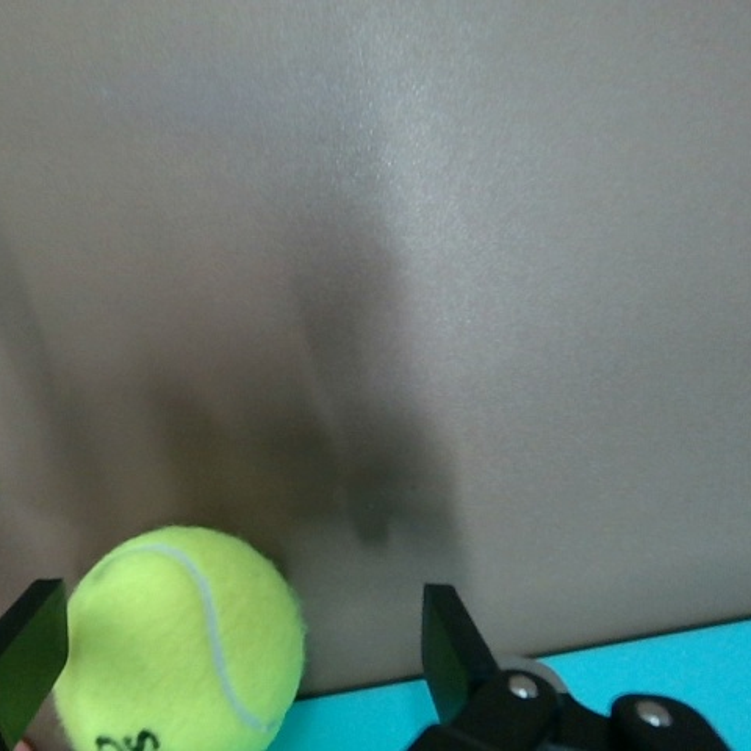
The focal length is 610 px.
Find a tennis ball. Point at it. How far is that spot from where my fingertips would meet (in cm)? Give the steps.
Where the fingertips would meet: pixel (250, 598), depth ≈ 16.4 cm
Tennis ball: pixel (183, 621), depth ≈ 15.0 cm
Ahead = object depth − fingertip depth = 15.0 − 16.4 = -1.4 cm
Right of the fingertips ≈ -1.6 cm
Down from the fingertips ≈ 0.1 cm
Straight-line distance = √(ahead² + right² + down²) = √((-1.4)² + (-1.6)² + 0.1²) = 2.1 cm
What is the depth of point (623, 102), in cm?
16.0
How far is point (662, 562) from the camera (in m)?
0.19
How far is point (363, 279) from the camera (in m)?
0.17
